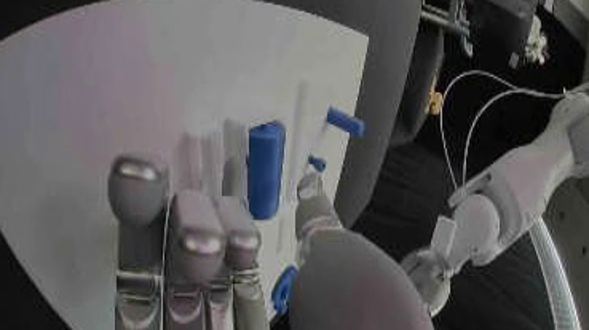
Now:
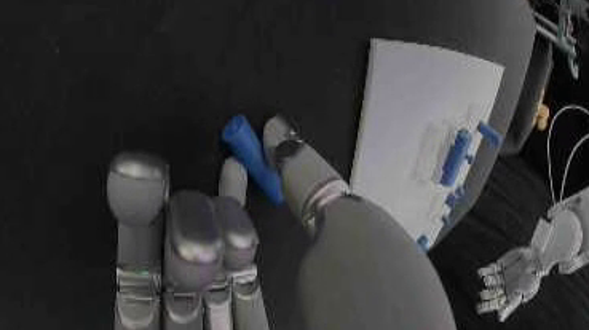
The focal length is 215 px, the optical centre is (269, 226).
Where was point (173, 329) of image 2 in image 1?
moved
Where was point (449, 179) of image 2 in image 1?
[262, 209]
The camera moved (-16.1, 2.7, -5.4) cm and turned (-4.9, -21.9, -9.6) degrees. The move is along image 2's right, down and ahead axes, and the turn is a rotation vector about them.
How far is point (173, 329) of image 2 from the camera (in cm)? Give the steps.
Same point in image 1: it moved, so can't triangulate
Depth: about 8.0 cm
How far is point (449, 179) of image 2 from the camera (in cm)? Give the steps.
Same point in image 1: (262, 209)
Lens distortion: too large to triangulate
Depth: about 20.5 cm
